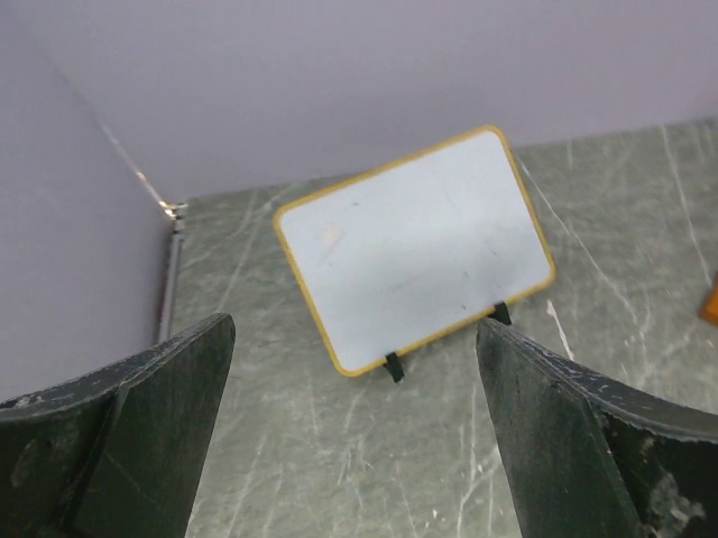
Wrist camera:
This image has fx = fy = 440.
Measured from the camera, the farther of pixel <139, 18> and pixel <489, 111> is pixel <489, 111>.
Pixel <157, 136> is at a depth of 24.0 inches.
Relative to the camera, pixel <601, 380> sits at a depth of 3.6 inches.
Looking through the camera, pixel <377, 391> is about 20.6 inches away.
Pixel <489, 111> and pixel <377, 391> are 16.8 inches apart.
Looking through the camera, pixel <475, 119> is about 25.5 inches away.
